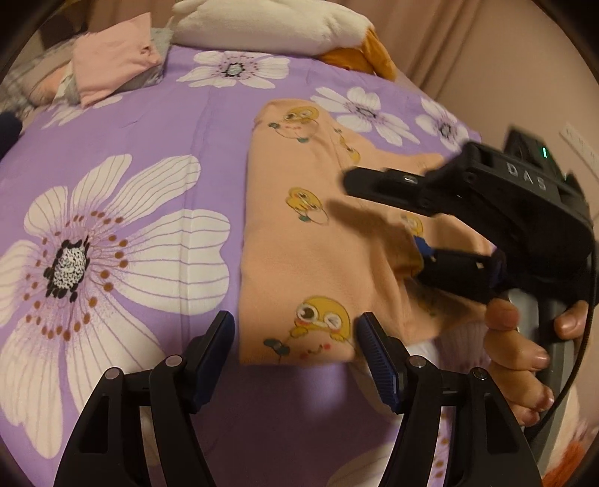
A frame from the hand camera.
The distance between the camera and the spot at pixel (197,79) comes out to 32.5 cm.
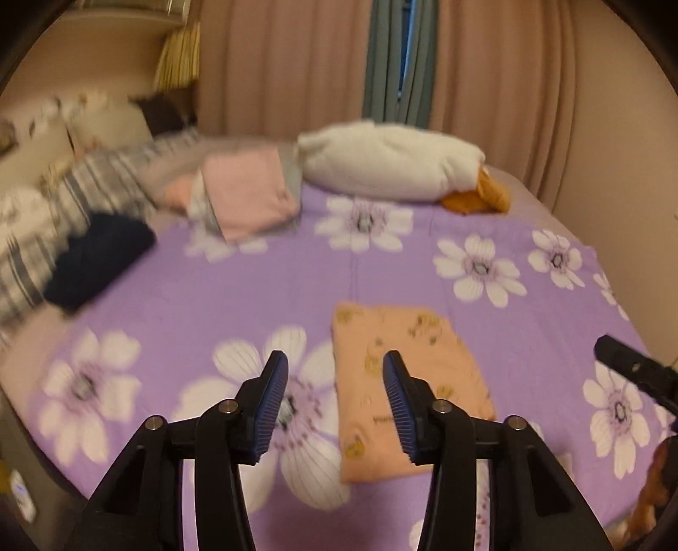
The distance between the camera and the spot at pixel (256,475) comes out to 18.0 cm.
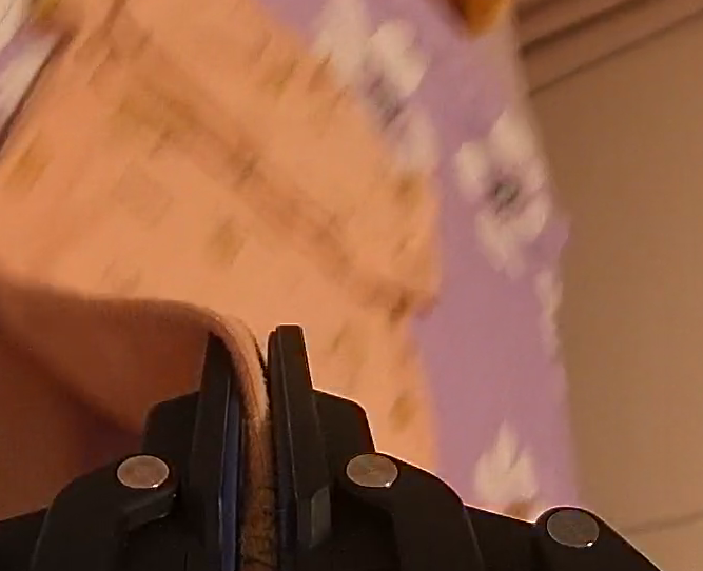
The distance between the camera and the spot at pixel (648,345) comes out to 132.5 cm.
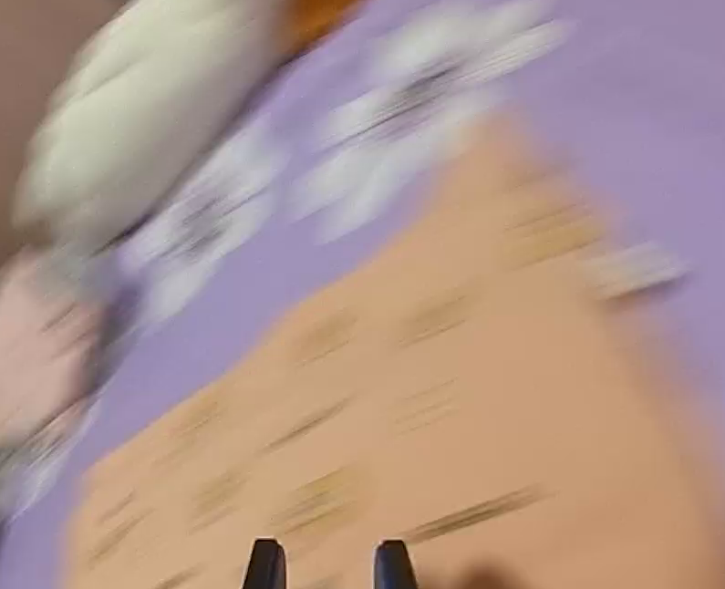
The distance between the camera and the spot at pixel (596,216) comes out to 19.6 cm.
